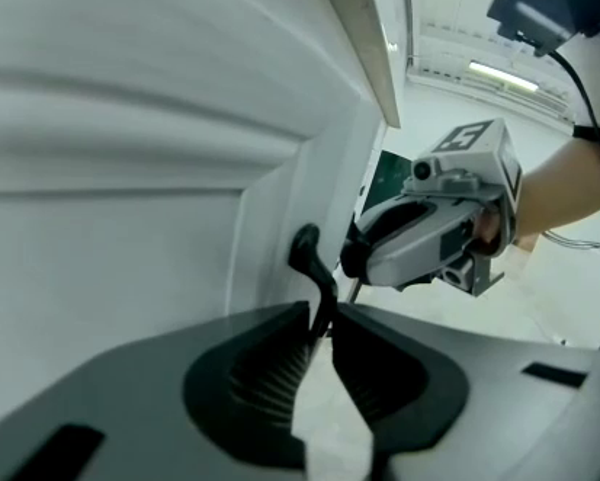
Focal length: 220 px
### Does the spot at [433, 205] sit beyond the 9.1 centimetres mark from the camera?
Yes

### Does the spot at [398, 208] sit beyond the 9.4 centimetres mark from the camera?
Yes

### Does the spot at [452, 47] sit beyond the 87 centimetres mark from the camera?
Yes

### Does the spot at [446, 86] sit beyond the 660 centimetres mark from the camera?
No

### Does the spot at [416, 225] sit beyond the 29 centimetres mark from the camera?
No

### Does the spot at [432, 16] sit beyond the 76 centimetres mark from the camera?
Yes

